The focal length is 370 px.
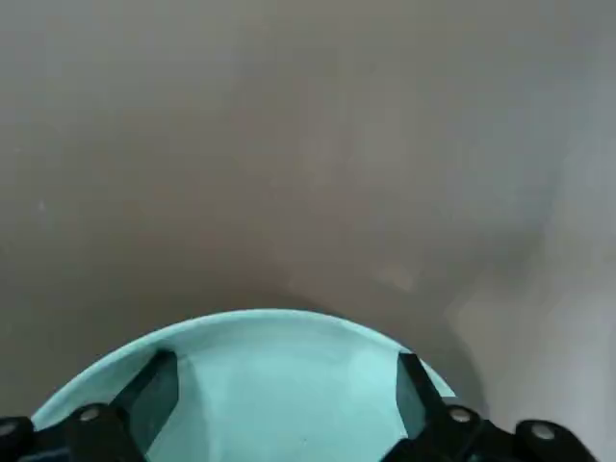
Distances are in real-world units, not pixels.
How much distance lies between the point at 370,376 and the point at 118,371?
0.093 metres

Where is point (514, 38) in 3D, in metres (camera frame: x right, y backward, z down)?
(0.076, -0.138, -0.074)

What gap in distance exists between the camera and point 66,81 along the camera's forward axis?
0.118 meters

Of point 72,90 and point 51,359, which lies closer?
point 72,90

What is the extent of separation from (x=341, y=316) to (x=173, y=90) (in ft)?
0.344

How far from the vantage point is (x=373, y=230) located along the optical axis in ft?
0.485

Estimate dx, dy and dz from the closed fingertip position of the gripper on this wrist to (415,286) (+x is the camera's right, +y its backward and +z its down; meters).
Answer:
(0.053, -0.001, -0.030)

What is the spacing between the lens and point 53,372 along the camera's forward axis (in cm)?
14.1

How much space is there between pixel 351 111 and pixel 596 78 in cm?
10.1

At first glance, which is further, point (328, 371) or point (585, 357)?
point (585, 357)

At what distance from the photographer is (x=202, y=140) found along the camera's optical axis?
0.129m

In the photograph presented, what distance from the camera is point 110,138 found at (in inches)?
4.90

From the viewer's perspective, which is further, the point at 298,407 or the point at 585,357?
the point at 585,357

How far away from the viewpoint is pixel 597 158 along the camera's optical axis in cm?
15.6

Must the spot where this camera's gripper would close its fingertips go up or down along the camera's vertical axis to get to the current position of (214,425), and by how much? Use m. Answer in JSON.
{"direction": "down", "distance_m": 0.025}

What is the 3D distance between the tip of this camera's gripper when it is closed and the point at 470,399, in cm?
9.0

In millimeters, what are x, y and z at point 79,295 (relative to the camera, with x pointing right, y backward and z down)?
(-84, -136, 22)

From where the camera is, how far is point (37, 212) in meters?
0.127

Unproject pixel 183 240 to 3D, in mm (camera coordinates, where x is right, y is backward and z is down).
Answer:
(-46, -137, 1)

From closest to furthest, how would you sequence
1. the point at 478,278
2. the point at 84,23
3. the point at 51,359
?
the point at 84,23, the point at 51,359, the point at 478,278

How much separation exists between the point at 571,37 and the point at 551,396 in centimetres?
16.1

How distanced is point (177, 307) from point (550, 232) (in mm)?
159

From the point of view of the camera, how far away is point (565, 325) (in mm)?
174

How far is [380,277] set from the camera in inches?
6.04

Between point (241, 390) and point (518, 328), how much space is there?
12.7 cm

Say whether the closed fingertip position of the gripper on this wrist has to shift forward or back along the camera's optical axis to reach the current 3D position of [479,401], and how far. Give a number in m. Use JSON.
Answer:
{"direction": "forward", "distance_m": 0.021}

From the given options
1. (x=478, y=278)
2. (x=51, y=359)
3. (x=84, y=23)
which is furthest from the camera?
(x=478, y=278)
